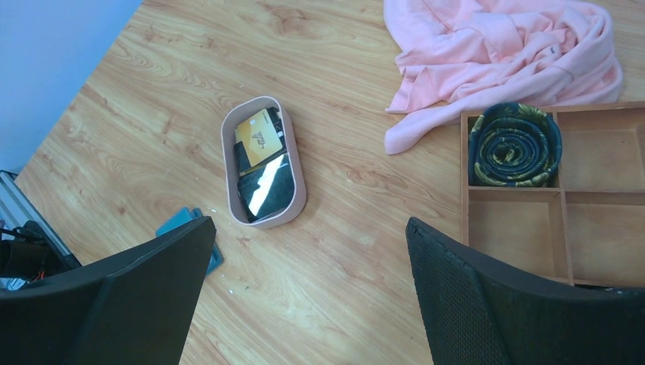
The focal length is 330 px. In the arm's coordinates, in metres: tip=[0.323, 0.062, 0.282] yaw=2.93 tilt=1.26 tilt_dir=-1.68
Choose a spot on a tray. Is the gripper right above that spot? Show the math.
Tray: pixel (563, 230)
Where the gripper would land: (386, 276)
Offset right in the image ≈ 0.171 m
Offset up in the image ≈ 0.031 m
Image right, in the arm's axes = (cos(yaw), sin(yaw)) = (cos(2.93), sin(2.93)) = (-0.978, 0.210)
Image up, in the arm's axes = (-sin(yaw), cos(yaw)) = (-0.210, -0.978)
Move = offset right · image right + offset up · image up = 0.171 · (-0.978, 0.210) + 0.031 · (-0.210, -0.978) = (-0.174, 0.006) m
Goal = tip + move = (0.323, 0.062) + (-0.174, 0.006) = (0.149, 0.068) m
Distance to move = √((-0.174)² + 0.006²) = 0.174 m
Lined up (within 0.02 m)? 0.174 ≥ 0.02, so no
